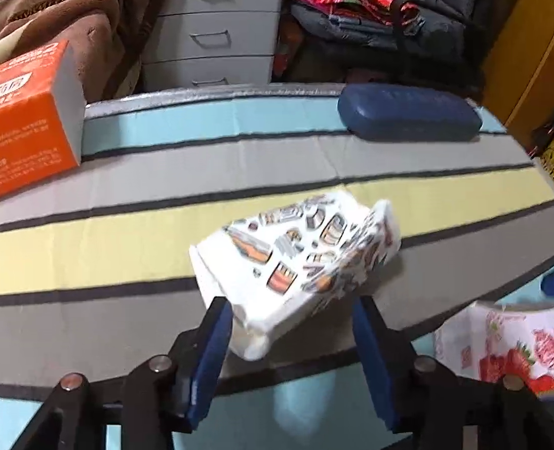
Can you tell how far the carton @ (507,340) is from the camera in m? The carton @ (507,340) sits about 0.084 meters away.
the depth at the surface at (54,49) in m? Somewhere near 0.145 meters.
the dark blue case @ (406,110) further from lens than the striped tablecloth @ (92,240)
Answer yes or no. yes
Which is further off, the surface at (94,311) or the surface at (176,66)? That would be the surface at (176,66).
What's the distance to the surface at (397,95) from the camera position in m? Close to 0.223 meters.
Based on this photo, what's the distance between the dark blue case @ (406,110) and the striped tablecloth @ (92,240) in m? Roughly 0.233 meters in a straight line.
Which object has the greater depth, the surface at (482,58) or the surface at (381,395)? The surface at (482,58) is more distant.
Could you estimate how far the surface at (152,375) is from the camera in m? I'd say 0.067 meters.
